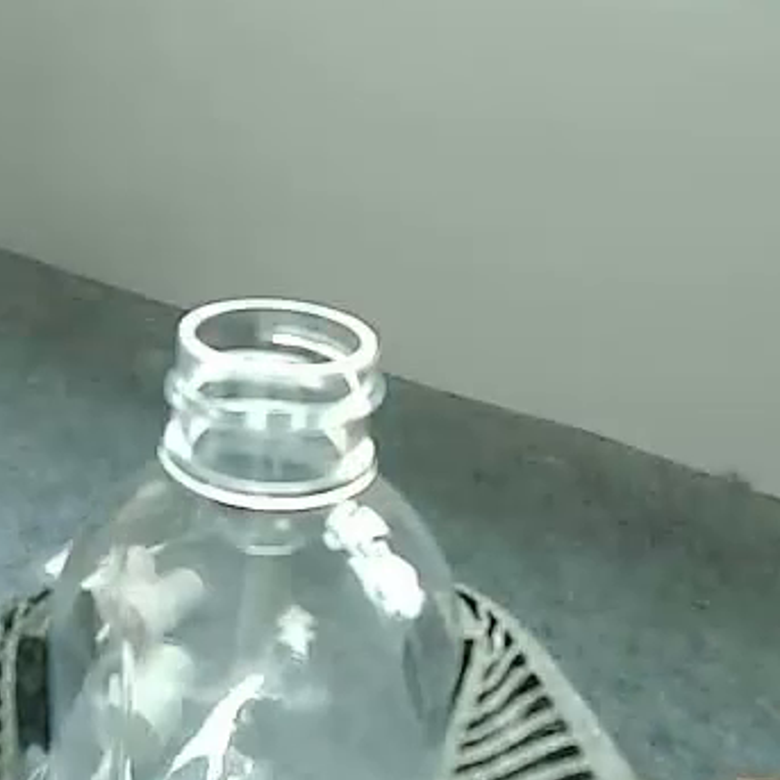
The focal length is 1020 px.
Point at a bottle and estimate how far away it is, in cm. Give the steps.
Location: (255, 646)
Opposite edges: (51, 622), (458, 639)
Apparent size = √((458 − 51)² + (639 − 622)²) = 407 px
True size ≈ 4.2 cm
Depth = focal length × true size ÷ apparent size = 1020 × 4.2 ÷ 407 = 10.5 cm
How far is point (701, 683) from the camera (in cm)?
32.9
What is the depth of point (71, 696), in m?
0.105
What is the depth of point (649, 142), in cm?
41.2
